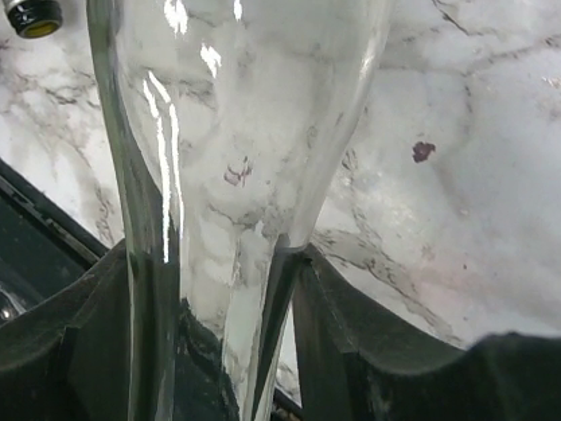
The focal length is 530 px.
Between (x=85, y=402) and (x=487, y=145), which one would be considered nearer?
(x=85, y=402)

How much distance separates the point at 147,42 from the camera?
12.8 centimetres

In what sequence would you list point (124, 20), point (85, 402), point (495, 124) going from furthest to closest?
point (495, 124) → point (124, 20) → point (85, 402)

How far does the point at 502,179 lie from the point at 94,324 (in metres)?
0.165

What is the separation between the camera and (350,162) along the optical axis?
9.21 inches

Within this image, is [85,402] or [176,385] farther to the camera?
[176,385]

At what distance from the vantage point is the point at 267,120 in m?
0.138

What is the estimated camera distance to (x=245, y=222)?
0.135 m

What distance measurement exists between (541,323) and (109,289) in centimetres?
16.9

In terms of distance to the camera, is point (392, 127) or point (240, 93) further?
point (392, 127)

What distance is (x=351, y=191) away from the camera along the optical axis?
0.236 m

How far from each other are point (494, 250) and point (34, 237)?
0.293 metres

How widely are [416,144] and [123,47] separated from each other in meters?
0.131

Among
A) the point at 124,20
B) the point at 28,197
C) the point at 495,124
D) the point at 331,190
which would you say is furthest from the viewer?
the point at 28,197

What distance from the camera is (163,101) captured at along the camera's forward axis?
127 mm

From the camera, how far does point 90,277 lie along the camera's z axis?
0.113m

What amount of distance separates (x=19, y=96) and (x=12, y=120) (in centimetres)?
1.9

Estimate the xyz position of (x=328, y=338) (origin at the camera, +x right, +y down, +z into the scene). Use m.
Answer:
(0.008, 0.022, 0.093)

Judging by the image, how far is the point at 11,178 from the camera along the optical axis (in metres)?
0.364

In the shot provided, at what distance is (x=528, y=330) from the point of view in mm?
210

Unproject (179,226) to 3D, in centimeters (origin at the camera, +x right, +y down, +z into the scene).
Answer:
(-2.5, 0.4, 12.9)

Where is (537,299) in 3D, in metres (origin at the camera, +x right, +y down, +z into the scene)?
(0.096, 0.033, 0.206)
